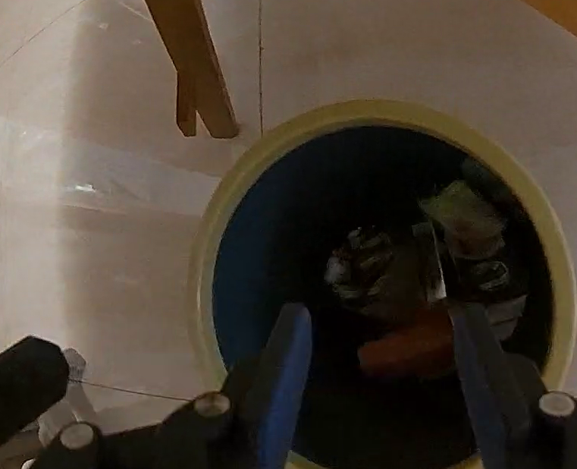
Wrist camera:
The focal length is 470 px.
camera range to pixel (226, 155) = 60.9 centimetres
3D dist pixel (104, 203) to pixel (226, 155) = 27.1 centimetres
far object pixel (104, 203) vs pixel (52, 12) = Pixel (52, 12)
